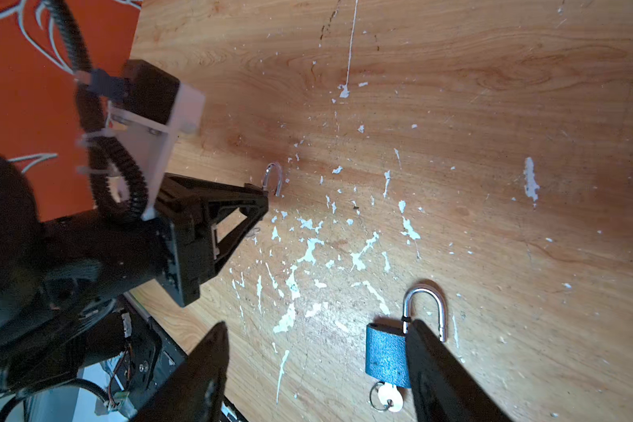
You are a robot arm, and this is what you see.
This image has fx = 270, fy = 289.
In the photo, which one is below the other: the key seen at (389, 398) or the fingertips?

In the photo, the key seen at (389, 398) is below the fingertips.

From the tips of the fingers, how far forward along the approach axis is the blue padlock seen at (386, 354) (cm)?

Still 6.9 cm.

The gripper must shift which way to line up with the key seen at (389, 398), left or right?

Right, as far as I can tell.

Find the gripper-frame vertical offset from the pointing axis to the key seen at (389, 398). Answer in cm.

Shift 15.1 cm down.

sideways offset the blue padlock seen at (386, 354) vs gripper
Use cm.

5.4 cm right, more or less.

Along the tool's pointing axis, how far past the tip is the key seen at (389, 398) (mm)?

Close to 55 mm.

